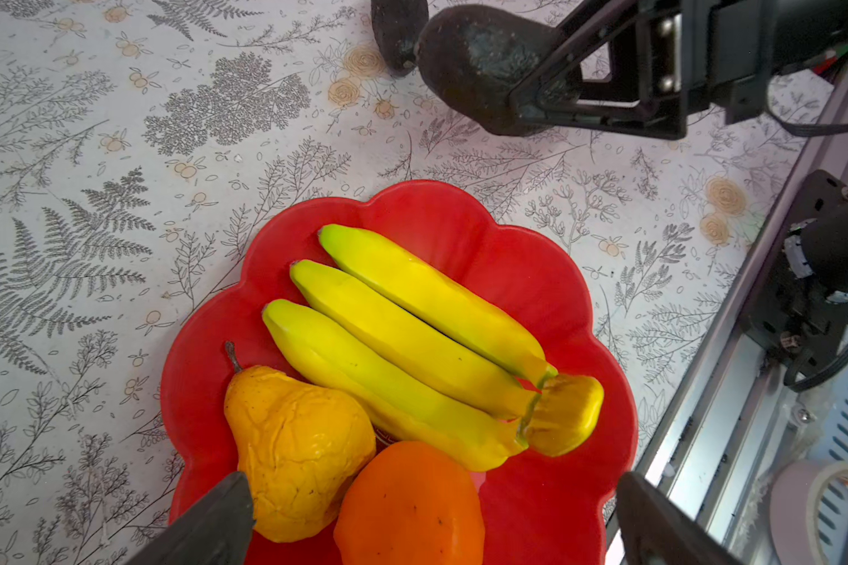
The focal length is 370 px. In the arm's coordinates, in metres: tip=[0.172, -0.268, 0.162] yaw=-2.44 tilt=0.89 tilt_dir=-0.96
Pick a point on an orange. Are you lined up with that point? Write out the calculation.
Orange: at (410, 532)
Spot straight below the gripper: (421, 462)
Error right in the image ≈ -0.005 m
Error up in the image ≈ -0.025 m
Image right, in the arm's axes = (cos(yaw), sin(yaw)) = (cos(-2.44), sin(-2.44)) = (-0.764, -0.645)
Image up, in the arm's axes = (-sin(yaw), cos(yaw)) = (0.645, -0.764)
Move = error right × image right + error up × image up = -0.005 × (-0.764, -0.645) + (-0.025) × (0.645, -0.764) = (-0.012, 0.022) m
Goal = tip + move = (0.172, -0.268) + (-0.012, 0.022) = (0.160, -0.246) m
Length of the move = √((-0.012)² + 0.022²) = 0.025 m
Lined up (within 0.02 m)? 0.025 ≥ 0.02, so no
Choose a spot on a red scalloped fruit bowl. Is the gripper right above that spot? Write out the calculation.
Red scalloped fruit bowl: at (543, 497)
Spot straight below the gripper: (421, 462)
Error right in the image ≈ 0.072 m
Error up in the image ≈ -0.017 m
Image right, in the arm's axes = (cos(yaw), sin(yaw)) = (cos(-2.44), sin(-2.44)) = (-0.764, -0.645)
Image up, in the arm's axes = (-sin(yaw), cos(yaw)) = (0.645, -0.764)
Move = error right × image right + error up × image up = 0.072 × (-0.764, -0.645) + (-0.017) × (0.645, -0.764) = (-0.066, -0.033) m
Goal = tip + move = (0.172, -0.268) + (-0.066, -0.033) = (0.106, -0.301) m
Length of the move = √((-0.066)² + (-0.033)²) = 0.074 m
Lined up (within 0.02 m)? 0.074 ≥ 0.02, so no
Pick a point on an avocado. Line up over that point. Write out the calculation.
Avocado: at (398, 15)
Spot straight below the gripper: (421, 462)
Error right in the image ≈ -0.025 m
Error up in the image ≈ 0.309 m
Image right, in the arm's axes = (cos(yaw), sin(yaw)) = (cos(-2.44), sin(-2.44)) = (-0.764, -0.645)
Image up, in the arm's axes = (-sin(yaw), cos(yaw)) = (0.645, -0.764)
Move = error right × image right + error up × image up = -0.025 × (-0.764, -0.645) + 0.309 × (0.645, -0.764) = (0.218, -0.220) m
Goal = tip + move = (0.172, -0.268) + (0.218, -0.220) = (0.390, -0.488) m
Length of the move = √(0.218² + (-0.220)²) = 0.310 m
Lined up before moving (within 0.02 m)? 0.310 ≥ 0.02, so no
